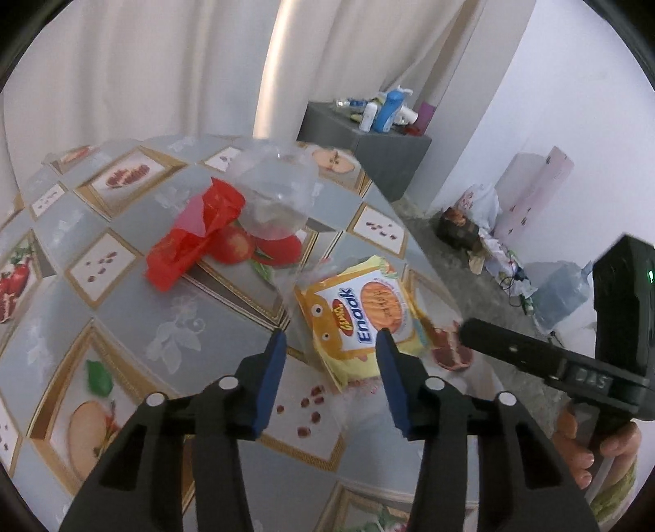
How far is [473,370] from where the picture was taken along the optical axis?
7.63 inches

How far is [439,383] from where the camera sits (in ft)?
0.24

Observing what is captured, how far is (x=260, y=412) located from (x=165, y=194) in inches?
9.94

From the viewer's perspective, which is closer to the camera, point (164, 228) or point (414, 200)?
point (164, 228)

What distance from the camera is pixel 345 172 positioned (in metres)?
0.34

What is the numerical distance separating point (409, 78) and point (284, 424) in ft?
4.71

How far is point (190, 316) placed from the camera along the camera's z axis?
0.517 ft

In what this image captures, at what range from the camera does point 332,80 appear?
793mm

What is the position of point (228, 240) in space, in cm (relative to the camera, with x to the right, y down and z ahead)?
(-8.7, -3.1, 20.8)

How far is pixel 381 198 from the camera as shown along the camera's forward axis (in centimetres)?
32.6

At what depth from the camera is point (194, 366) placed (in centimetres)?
13.8

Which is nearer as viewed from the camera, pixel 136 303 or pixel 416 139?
pixel 136 303

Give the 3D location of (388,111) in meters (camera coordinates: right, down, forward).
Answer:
(0.208, -0.562, 0.714)

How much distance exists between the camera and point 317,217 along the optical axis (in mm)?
259

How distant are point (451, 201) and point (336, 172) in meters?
1.17

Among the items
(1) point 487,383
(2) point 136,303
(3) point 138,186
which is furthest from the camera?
(3) point 138,186

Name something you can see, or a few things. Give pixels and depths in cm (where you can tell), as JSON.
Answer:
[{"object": "clear plastic cup", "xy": [274, 201]}, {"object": "yellow Enaak snack packet", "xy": [359, 315], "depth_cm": 18.0}, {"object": "crumpled red plastic bag", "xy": [193, 237], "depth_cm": 17.0}]

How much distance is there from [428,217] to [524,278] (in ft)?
2.21
